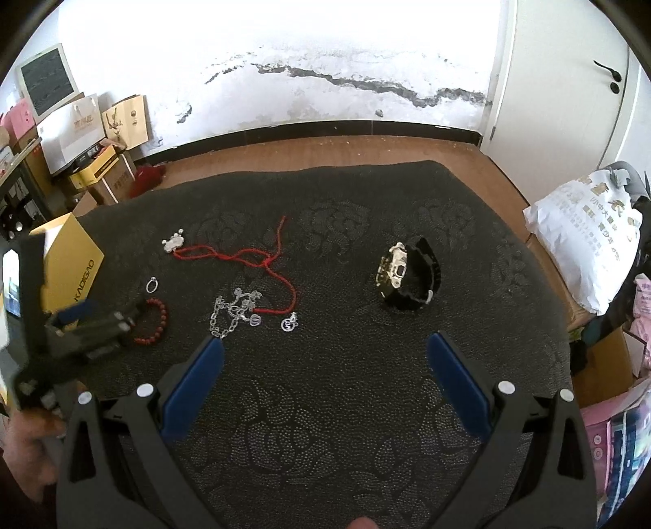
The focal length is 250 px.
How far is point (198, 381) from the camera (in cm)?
8.1
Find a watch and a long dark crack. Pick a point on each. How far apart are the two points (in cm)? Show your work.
Watch: pixel (419, 256), depth ≈ 24.9 cm
Long dark crack: pixel (381, 87), depth ≈ 117.1 cm
Difference across the image ≈ 107.1 cm
Depth difference = 117.1 − 24.9 = 92.2 cm
Straight-line distance = √(difference across the image² + depth difference²) = √(107.1² + 92.2²) = 141.3 cm
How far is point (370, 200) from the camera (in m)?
0.346
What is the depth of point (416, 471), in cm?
14.9
